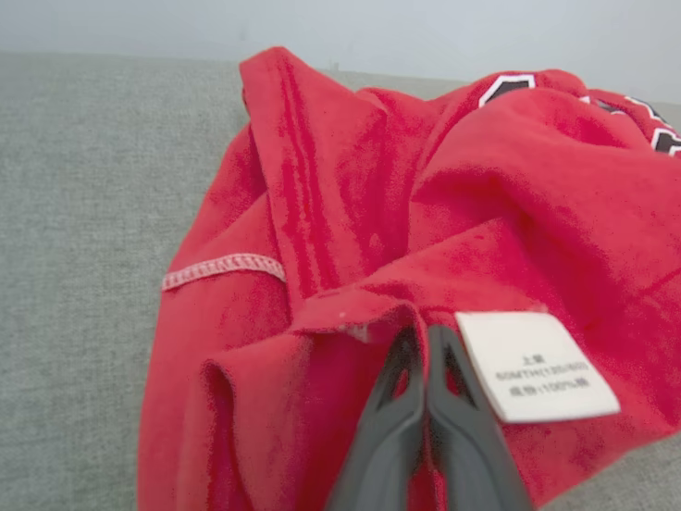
Input: What's the depth of the spot at x=204, y=341 in this frame? Measure in metres. Digits only.
Output: 0.13
Input: the depth at the spot at x=443, y=305? Measure in metres. Digits only.
Output: 0.11
Input: Find the depth of the spot at x=177, y=195. Measure in metres. Digits only.
Output: 0.18
Input: Please compute the straight-line distance between the spot at x=443, y=305 and the spot at x=177, y=195. Measure in metres. Digits only.
Output: 0.12
Input: Can you tell how far the spot at x=421, y=231 is from the camera? Measure in metres. Digits only.
Output: 0.14
Input: Between the spot at x=482, y=366 and the spot at x=46, y=144, which is further from where the shot was taken?
Output: spot at x=46, y=144
Input: Say the depth of the spot at x=662, y=62. Measure in metres. Digits only.
Output: 0.57
